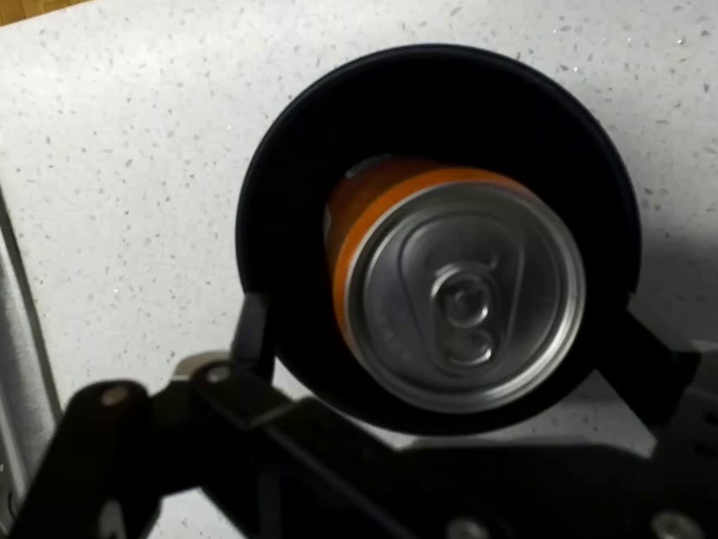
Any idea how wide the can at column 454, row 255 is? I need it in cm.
6
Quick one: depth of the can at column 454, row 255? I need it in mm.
133
